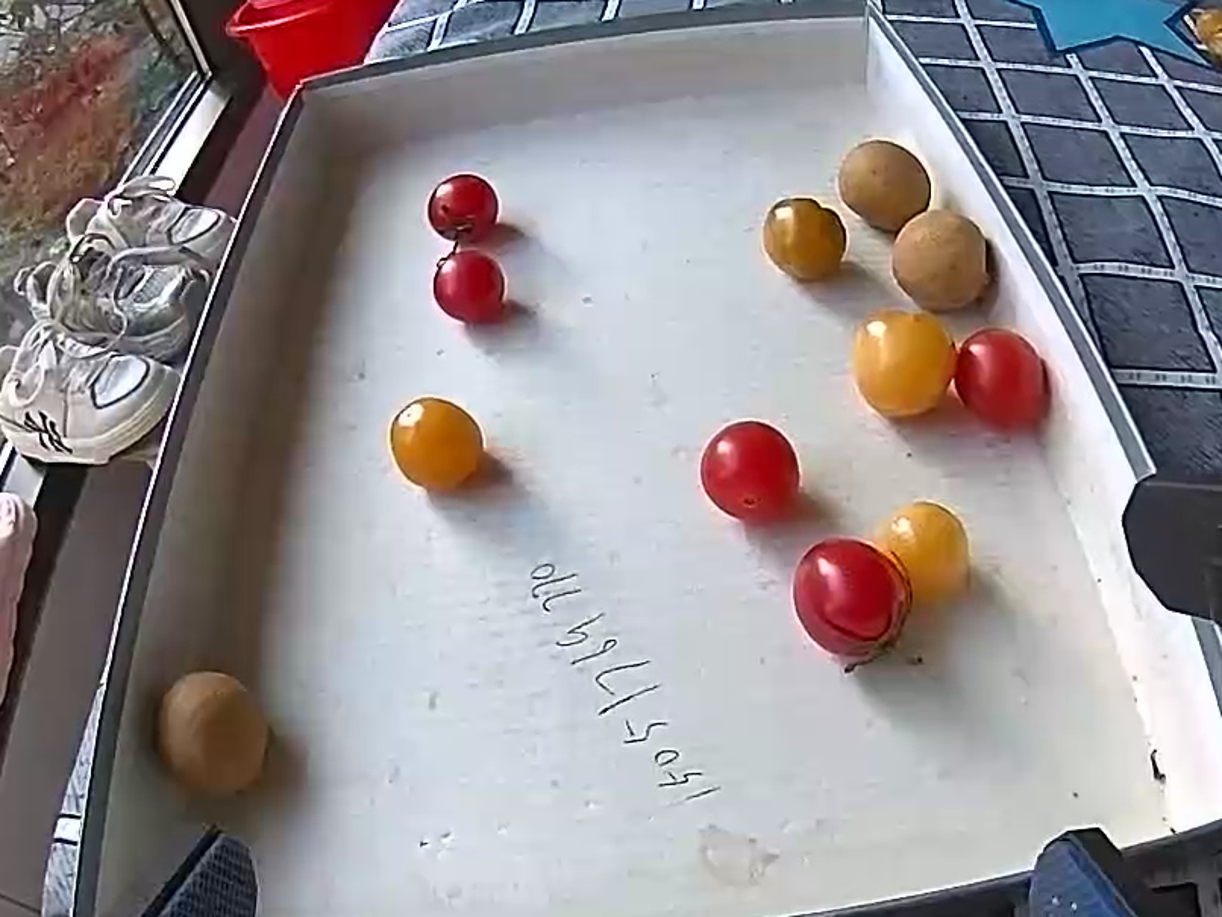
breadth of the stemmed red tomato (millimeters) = 24
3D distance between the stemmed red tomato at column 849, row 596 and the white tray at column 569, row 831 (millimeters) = 68
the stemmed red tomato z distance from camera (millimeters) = 171
